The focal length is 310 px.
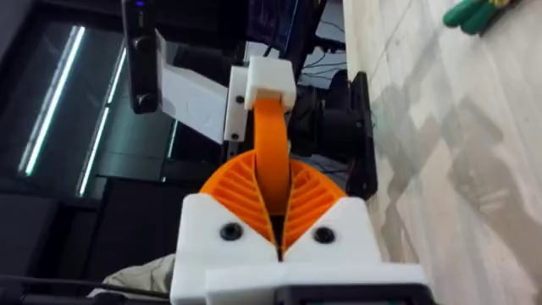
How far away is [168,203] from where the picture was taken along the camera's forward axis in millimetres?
1815

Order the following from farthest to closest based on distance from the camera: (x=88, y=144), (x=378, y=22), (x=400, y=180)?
(x=88, y=144), (x=378, y=22), (x=400, y=180)

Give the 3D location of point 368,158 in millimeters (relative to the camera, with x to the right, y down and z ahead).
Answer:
(124, 14, 409)

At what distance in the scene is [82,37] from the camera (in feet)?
9.59

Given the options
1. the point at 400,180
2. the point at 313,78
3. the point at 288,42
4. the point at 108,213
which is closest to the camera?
the point at 400,180

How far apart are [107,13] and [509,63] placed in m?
3.35

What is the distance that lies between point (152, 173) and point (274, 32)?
2.28 meters

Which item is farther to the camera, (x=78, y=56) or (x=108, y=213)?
(x=78, y=56)

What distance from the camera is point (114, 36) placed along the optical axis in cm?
302.0

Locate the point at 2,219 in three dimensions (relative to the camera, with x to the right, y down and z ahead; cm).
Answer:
(-155.8, 41.5, 177.3)

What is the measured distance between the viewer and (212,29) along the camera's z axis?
2.79 meters

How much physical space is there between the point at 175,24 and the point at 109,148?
1344 millimetres

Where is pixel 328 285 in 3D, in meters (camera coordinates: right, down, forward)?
(0.016, 0.041, 0.093)

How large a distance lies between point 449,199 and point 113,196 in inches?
73.28

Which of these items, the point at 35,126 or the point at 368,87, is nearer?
the point at 368,87

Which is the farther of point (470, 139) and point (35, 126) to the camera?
point (35, 126)

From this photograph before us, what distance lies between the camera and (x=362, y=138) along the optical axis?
16.93 inches

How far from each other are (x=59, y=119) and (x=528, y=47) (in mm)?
3184

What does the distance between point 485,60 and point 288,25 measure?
3.335 ft

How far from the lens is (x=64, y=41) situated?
9.027ft

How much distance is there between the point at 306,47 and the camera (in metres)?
1.07

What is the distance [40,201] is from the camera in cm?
186.3

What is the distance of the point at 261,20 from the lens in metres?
1.22
